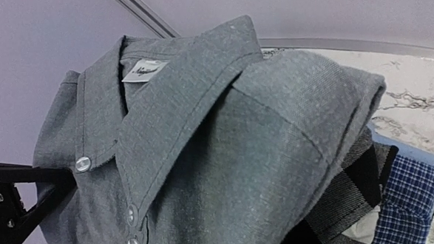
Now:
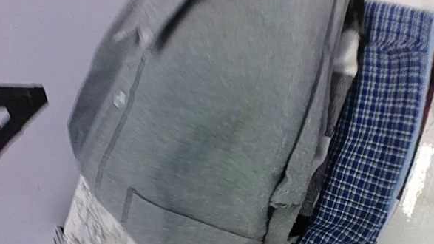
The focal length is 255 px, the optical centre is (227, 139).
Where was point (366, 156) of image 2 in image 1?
out of view
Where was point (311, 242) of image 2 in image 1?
out of view
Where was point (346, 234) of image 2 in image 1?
out of view
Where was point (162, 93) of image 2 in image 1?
out of view
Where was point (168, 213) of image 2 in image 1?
out of view
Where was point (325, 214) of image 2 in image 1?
out of view
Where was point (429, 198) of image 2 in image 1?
out of view
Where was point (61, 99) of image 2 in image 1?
hidden
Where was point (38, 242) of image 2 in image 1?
out of view
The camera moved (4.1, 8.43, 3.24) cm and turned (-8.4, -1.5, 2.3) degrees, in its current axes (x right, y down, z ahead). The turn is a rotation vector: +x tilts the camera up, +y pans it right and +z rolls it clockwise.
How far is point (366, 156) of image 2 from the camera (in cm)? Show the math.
Match in image 1: out of view, so can't triangulate
Estimated depth: about 13.2 cm
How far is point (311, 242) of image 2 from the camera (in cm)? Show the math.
Match in image 1: out of view, so can't triangulate
Estimated depth: about 13.5 cm
